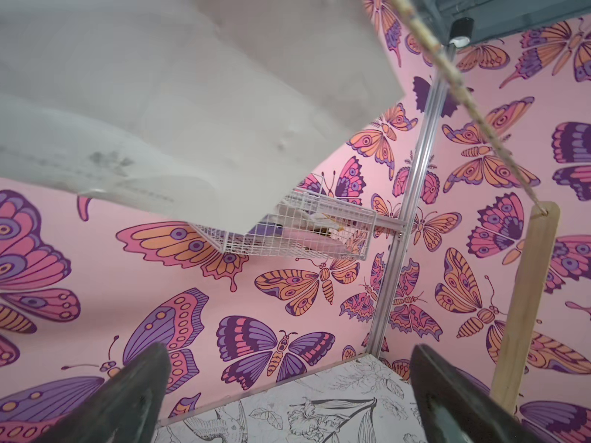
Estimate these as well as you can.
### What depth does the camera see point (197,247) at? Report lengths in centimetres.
42.0 centimetres

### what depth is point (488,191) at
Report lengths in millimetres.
657 millimetres

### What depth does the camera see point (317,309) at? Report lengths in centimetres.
64.7 centimetres

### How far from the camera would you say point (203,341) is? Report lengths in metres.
0.460 metres

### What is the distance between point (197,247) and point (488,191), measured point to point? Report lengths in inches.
28.3 inches

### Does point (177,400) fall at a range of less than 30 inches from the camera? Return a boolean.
True

